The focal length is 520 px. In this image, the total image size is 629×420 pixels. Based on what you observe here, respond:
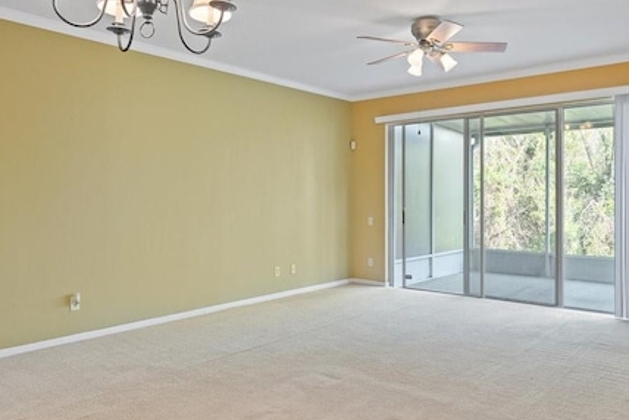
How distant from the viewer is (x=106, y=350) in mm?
4449

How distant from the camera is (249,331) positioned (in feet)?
16.2

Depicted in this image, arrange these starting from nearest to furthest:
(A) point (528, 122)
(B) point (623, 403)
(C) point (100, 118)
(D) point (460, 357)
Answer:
(B) point (623, 403), (D) point (460, 357), (C) point (100, 118), (A) point (528, 122)

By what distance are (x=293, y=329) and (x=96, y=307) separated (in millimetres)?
1789

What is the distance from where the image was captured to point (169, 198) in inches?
214

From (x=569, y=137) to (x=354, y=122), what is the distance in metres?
3.04

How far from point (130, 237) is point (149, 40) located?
189cm

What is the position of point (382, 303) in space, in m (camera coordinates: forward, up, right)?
(6.05, -1.10, 0.81)

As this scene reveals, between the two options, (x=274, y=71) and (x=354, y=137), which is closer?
(x=274, y=71)

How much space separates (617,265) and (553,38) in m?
2.39

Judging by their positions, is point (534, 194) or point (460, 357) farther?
point (534, 194)

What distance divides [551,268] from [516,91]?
2084 mm

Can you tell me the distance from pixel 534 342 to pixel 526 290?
71.6 inches

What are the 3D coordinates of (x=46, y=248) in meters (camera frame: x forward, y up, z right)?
(4.59, -0.33, -2.24)

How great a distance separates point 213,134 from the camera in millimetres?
5813

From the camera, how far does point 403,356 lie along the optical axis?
13.4ft

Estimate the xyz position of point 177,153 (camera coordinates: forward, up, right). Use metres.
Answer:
(5.48, 0.59, -1.40)

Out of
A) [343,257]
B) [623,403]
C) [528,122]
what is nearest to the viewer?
[623,403]

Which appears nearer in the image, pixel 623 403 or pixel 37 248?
pixel 623 403

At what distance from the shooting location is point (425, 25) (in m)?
4.11

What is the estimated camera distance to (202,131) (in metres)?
5.70

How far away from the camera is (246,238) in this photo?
6.17m

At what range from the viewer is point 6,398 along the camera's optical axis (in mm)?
3460
